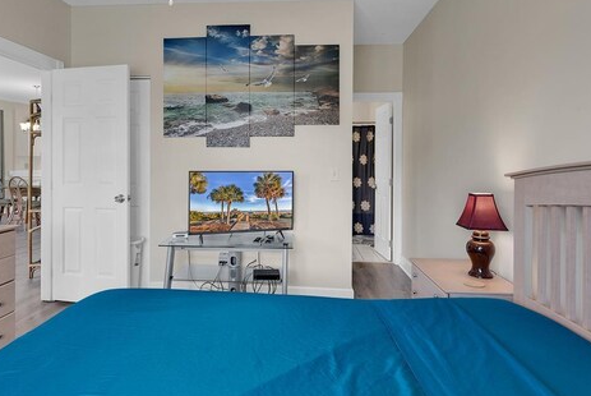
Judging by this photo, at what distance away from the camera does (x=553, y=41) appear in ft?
5.72

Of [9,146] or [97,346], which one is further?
[9,146]

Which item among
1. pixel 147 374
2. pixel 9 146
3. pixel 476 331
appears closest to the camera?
pixel 147 374

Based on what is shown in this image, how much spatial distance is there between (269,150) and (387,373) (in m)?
2.49

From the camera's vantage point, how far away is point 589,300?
3.90ft

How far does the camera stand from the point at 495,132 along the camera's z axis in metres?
2.27

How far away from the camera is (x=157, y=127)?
3186 millimetres

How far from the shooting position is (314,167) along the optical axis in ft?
10.6

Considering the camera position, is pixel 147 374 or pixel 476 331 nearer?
pixel 147 374

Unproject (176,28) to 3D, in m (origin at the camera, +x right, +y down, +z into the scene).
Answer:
(-1.10, -1.56, 3.15)

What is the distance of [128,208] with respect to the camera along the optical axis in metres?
2.91

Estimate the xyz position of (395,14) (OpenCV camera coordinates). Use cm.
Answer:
(94, -176, 343)

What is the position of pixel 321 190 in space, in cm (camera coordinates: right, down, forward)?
(22, -7, 324)

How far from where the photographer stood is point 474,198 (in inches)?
82.5

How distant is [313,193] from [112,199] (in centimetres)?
174

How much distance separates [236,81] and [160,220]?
1.46 m

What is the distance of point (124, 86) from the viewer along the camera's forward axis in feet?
9.38

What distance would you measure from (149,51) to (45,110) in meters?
1.06

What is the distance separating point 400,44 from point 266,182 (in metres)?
2.50

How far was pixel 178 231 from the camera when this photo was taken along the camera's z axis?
3187 mm

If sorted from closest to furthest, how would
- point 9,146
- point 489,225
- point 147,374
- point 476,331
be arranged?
1. point 147,374
2. point 476,331
3. point 489,225
4. point 9,146

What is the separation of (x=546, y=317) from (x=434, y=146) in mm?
2199
